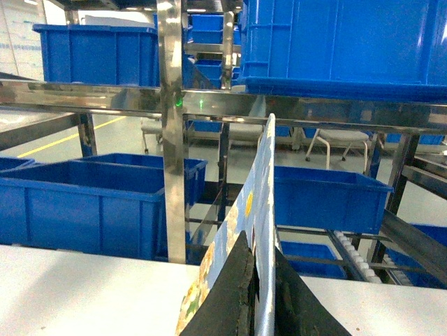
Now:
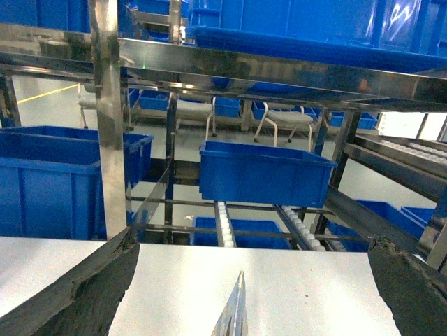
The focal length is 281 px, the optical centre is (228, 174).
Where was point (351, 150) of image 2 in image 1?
[410, 173]
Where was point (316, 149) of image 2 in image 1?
[371, 169]
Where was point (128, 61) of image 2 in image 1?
[189, 108]
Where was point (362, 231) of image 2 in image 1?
[425, 261]
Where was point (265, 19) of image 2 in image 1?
[310, 65]
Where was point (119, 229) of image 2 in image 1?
[179, 252]
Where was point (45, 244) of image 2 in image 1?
[120, 263]
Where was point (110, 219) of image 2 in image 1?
[171, 243]
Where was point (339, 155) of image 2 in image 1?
[397, 178]
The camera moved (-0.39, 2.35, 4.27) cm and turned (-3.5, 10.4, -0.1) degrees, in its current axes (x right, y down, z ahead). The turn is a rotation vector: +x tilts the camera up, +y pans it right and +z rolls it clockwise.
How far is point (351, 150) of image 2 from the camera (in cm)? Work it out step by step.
In image 1: (410, 173)
Lens distortion: small
Corrected for the turn = (410, 173) rotated by (3.5, -10.4, 0.1) degrees = (345, 157)
Shift in y = 157 − 150 = 7 px, too small to triangulate
Depth ≈ 112.8 cm
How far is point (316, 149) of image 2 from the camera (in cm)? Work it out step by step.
In image 1: (371, 169)
Lens distortion: small
Corrected for the turn = (371, 169) rotated by (3.5, -10.4, 0.1) degrees = (312, 153)
Shift in x = 312 − 316 = -4 px, too small to triangulate
Depth ≈ 122.2 cm
